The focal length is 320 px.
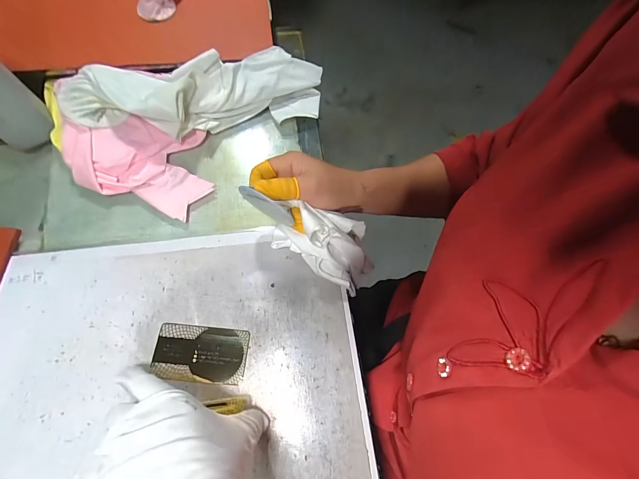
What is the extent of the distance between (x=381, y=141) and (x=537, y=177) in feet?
4.159

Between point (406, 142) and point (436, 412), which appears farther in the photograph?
point (406, 142)

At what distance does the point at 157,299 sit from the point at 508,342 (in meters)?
0.302

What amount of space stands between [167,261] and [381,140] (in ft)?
4.019

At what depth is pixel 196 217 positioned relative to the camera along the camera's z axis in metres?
0.358

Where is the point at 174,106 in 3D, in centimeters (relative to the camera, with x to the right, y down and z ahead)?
(-16.0, -14.6, 34.7)

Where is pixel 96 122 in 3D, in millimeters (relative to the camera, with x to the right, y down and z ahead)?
(-264, -138, 374)

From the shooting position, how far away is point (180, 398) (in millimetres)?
219

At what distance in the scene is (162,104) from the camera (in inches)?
13.75

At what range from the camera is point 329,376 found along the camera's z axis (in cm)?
29.5

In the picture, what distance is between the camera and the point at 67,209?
36.1cm

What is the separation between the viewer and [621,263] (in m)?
0.140

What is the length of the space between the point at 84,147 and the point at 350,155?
1143 mm

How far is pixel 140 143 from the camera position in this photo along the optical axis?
1.211 feet

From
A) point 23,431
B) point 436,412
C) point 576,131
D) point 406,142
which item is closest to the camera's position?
point 576,131

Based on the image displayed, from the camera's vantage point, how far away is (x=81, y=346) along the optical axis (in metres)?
0.297

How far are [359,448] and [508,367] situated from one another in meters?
0.172

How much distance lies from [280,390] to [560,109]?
298 mm

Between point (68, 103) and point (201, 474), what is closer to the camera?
point (201, 474)

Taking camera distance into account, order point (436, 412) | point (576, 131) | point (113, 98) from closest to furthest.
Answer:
point (576, 131)
point (436, 412)
point (113, 98)

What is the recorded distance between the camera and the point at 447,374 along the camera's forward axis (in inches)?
7.53

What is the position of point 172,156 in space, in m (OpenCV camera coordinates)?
(-0.181, -0.102, 0.389)

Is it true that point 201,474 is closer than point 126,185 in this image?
Yes
